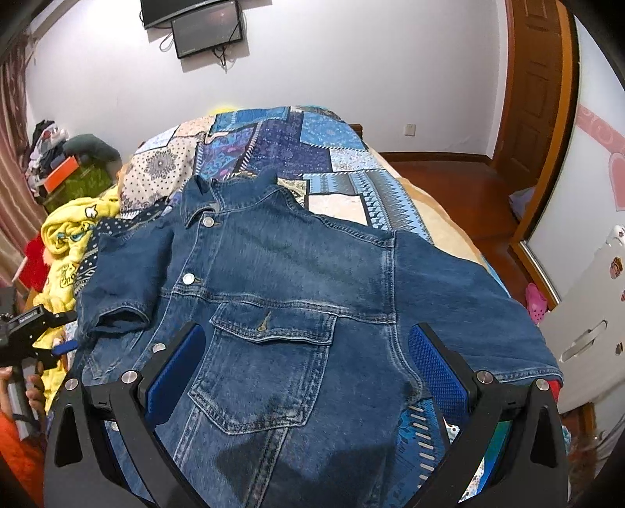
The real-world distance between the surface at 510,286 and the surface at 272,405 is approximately 115.8 cm.
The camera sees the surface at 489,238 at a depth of 101.4 cm.
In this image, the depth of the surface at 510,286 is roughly 79.9 cm.
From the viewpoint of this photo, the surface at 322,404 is 16.5 cm away.
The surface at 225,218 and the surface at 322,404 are 28.6 cm apart.
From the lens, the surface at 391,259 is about 26.6 cm away.
